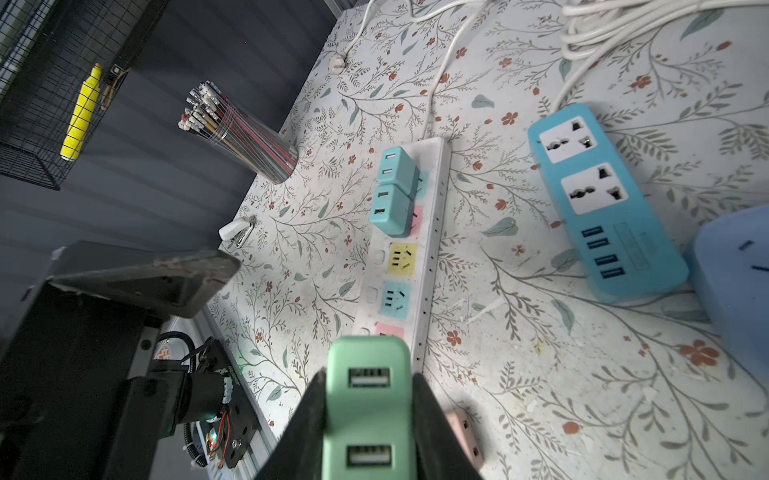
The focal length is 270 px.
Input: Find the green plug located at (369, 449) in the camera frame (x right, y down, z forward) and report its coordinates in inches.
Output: 0.0, 2.2, 3.0
